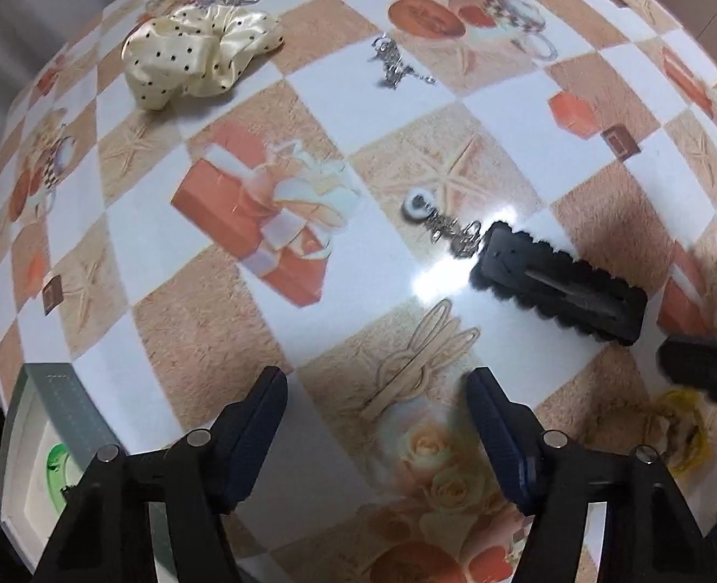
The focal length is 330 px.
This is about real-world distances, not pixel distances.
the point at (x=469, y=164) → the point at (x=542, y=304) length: 0.068 meters.
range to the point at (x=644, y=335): 0.114 meters.
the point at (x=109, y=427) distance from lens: 0.133 meters.
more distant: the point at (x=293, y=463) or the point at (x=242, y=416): The point at (x=293, y=463).
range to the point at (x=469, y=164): 0.134 meters.
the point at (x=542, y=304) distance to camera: 0.119 meters.
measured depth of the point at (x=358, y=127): 0.142 meters.
